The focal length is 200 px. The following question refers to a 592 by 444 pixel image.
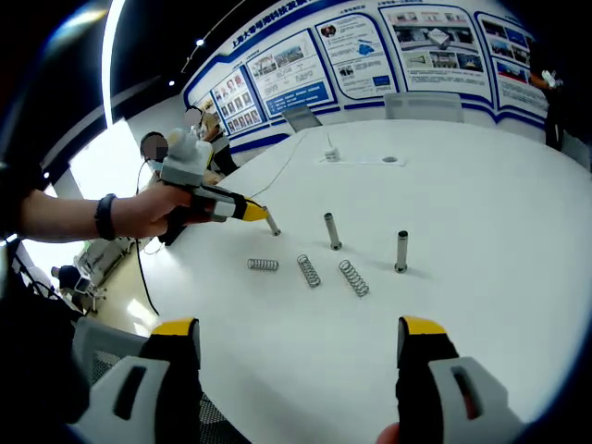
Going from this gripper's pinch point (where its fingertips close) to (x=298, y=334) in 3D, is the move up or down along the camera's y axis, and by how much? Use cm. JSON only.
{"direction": "down", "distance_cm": 5.6}

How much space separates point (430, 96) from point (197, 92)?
4333 mm

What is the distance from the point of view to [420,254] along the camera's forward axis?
0.717ft

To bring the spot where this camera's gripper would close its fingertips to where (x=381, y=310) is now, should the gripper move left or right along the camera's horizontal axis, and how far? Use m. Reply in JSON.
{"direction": "right", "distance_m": 0.085}

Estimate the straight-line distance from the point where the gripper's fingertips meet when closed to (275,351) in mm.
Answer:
101

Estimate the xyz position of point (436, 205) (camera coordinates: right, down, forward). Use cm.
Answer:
(23.3, -4.0, 27.3)

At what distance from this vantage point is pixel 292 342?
0.190m

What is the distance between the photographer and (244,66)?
6.810 feet

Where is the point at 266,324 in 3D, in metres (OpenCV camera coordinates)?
(-0.041, 0.117, 0.218)

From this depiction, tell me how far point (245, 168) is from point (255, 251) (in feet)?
1.962

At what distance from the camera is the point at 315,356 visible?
0.555 ft

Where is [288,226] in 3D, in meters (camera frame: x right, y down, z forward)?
(-0.022, -0.006, 0.366)

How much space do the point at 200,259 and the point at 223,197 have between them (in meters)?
0.205

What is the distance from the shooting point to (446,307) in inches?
6.04

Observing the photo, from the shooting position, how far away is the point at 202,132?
1.917 meters

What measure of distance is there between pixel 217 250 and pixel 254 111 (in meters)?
3.034

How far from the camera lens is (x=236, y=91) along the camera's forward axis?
8.240ft

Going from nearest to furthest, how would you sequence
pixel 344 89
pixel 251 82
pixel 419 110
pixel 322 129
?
pixel 419 110 < pixel 322 129 < pixel 344 89 < pixel 251 82

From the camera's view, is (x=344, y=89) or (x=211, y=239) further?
(x=344, y=89)

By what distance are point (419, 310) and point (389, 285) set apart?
0.049 metres

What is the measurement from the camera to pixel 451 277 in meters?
0.176

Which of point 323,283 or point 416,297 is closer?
point 416,297

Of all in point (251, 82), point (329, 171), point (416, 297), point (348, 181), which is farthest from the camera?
point (251, 82)

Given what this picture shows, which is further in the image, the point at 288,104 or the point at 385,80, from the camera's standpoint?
the point at 288,104

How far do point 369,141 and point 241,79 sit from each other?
9.427 ft

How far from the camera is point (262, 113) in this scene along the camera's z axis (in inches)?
102.83

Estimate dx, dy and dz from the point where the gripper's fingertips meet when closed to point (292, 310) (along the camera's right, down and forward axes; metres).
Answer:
(-0.013, 0.038, 0.098)
